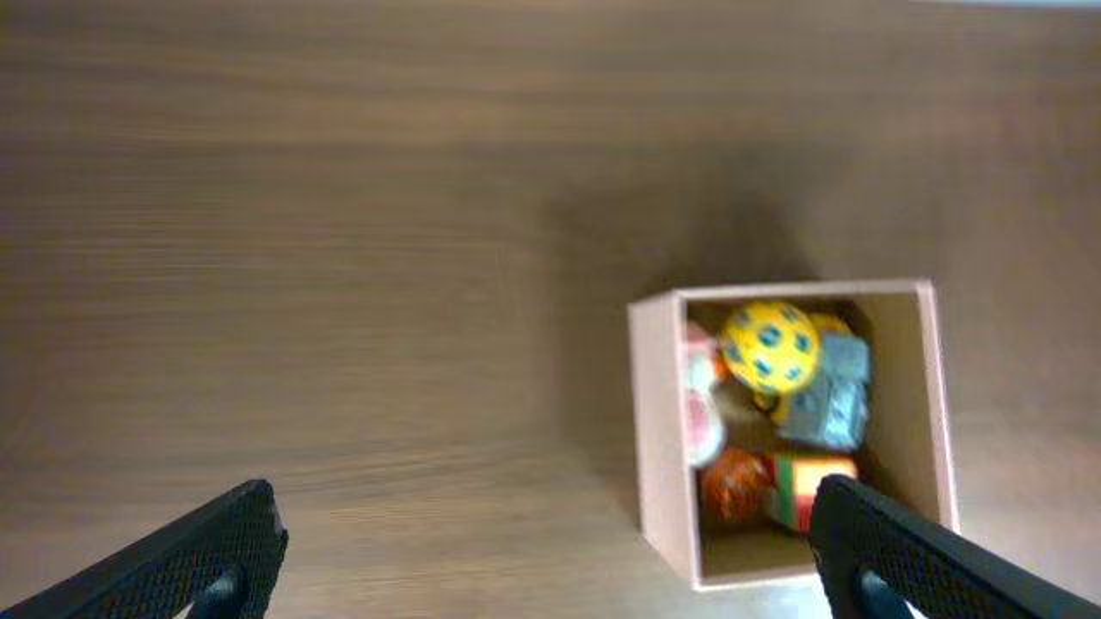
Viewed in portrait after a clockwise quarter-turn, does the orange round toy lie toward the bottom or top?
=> bottom
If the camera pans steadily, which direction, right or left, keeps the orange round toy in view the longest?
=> right
